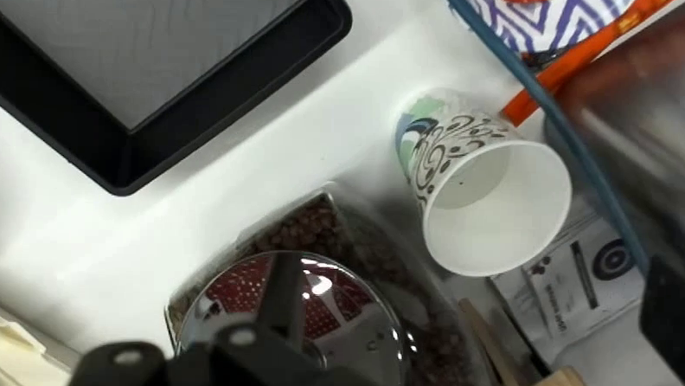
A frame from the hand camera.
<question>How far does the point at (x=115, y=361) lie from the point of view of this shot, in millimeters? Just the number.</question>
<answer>105</answer>
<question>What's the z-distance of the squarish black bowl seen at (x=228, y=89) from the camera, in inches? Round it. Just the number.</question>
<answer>14</answer>
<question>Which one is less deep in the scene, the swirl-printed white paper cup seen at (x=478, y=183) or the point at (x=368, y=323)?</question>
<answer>point at (x=368, y=323)</answer>
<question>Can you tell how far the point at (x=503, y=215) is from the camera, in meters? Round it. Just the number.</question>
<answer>0.41</answer>
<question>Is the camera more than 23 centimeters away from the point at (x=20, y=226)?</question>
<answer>Yep.</answer>
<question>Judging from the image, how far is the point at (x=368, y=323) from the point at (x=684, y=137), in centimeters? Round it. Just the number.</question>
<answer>22</answer>
